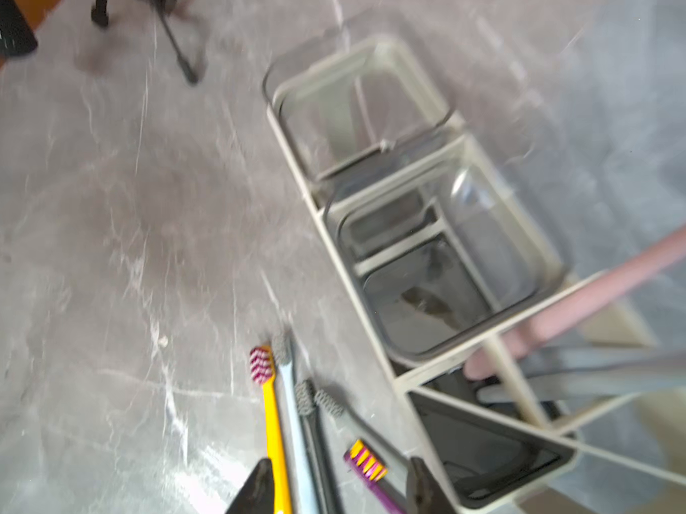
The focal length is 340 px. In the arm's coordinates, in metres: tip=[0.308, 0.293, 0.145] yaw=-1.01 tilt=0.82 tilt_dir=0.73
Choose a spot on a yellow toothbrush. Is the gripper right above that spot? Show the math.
Yellow toothbrush: pixel (261, 358)
Spot straight below the gripper: (378, 441)
Gap right in the image ≈ -0.077 m
Gap up in the image ≈ 0.047 m
Image right, in the arm's axes = (cos(yaw), sin(yaw)) = (cos(-1.01), sin(-1.01)) = (0.532, -0.847)
Image up, in the arm's axes = (-sin(yaw), cos(yaw)) = (0.847, 0.532)
Move = gap right · image right + gap up · image up = -0.077 · (0.532, -0.847) + 0.047 · (0.847, 0.532) = (-0.001, 0.090) m
Target = tip + move = (0.308, 0.293) + (-0.001, 0.090) = (0.307, 0.383) m
Distance to move = √((-0.001)² + 0.090²) = 0.090 m
Lined up (within 0.02 m)? 0.090 ≥ 0.02, so no
